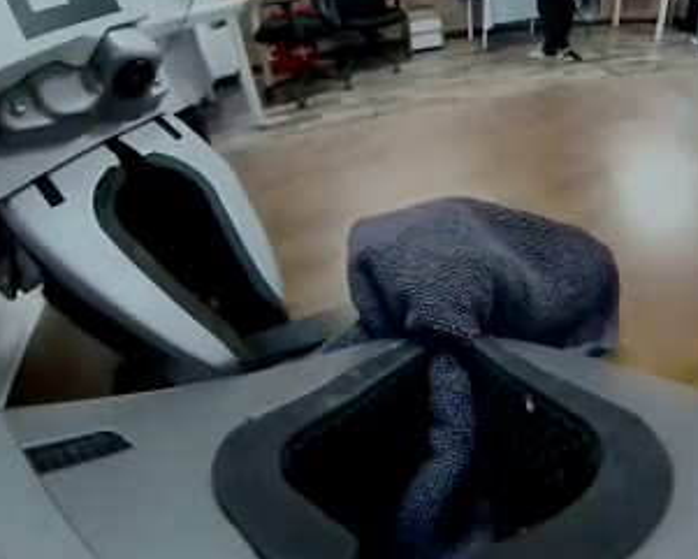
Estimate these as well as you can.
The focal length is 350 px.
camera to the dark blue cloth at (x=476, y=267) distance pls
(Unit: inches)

4.2in.

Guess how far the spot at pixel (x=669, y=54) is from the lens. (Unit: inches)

73.2in.

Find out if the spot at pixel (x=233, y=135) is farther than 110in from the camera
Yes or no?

No.

